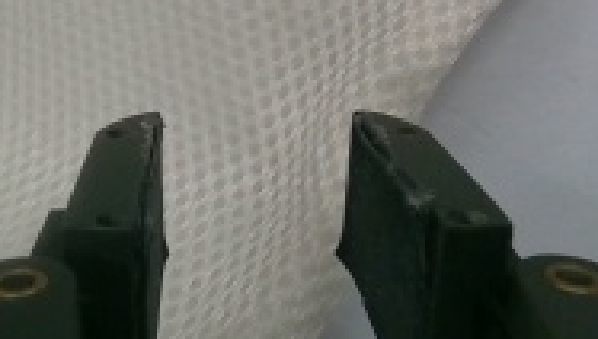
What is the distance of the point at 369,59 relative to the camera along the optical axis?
14.4 centimetres

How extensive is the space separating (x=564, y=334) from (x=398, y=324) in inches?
0.84

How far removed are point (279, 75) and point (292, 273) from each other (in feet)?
0.156

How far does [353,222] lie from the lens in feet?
0.321

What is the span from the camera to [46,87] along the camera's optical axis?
0.163m

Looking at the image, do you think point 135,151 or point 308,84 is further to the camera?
point 308,84

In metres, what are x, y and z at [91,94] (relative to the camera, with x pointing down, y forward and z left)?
(-0.018, 0.160, 0.049)

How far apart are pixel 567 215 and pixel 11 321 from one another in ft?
0.374

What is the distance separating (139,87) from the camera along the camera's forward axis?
158mm

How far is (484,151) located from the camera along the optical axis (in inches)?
5.99

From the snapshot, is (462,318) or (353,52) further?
(353,52)

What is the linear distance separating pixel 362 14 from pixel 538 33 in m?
0.045

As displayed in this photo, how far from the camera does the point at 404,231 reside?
0.081 m

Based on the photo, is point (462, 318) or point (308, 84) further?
point (308, 84)

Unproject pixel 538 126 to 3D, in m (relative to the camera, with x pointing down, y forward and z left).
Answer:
(-0.009, 0.154, -0.050)

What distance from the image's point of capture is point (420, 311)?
0.251 ft

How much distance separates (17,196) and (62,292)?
9.1 cm

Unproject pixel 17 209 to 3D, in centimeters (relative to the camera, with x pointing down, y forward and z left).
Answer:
(0.9, 14.6, 6.2)

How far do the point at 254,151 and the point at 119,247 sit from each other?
0.071 meters

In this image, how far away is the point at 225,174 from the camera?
0.456 ft

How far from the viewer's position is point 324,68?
5.77 inches
